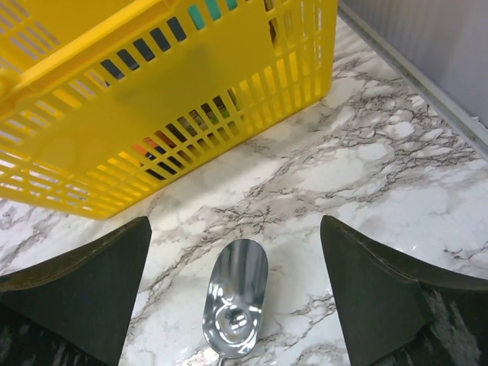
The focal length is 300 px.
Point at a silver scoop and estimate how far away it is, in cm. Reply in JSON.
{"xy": [232, 312], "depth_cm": 29.7}
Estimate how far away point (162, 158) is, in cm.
36.8
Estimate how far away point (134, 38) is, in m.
0.221
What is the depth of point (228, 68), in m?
0.296
